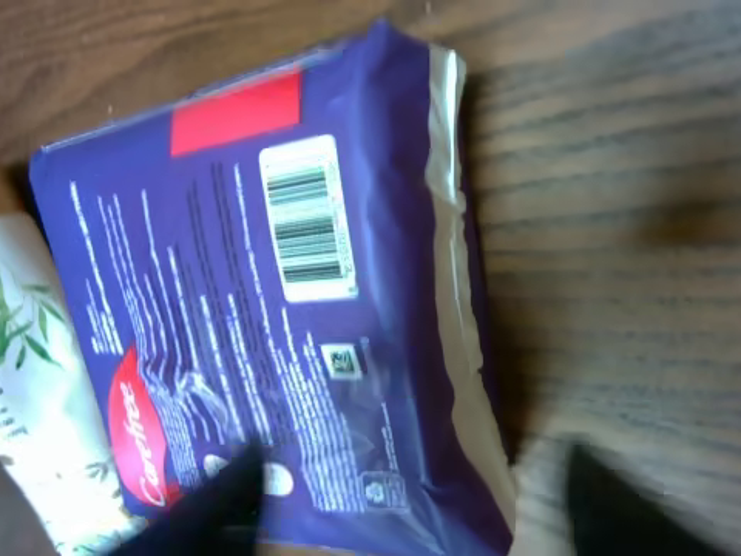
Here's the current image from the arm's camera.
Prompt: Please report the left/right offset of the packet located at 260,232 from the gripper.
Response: left: 3.3 centimeters

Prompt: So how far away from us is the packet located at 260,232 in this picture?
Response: 10.7 centimeters

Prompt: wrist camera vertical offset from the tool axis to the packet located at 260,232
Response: up: 3.5 centimeters

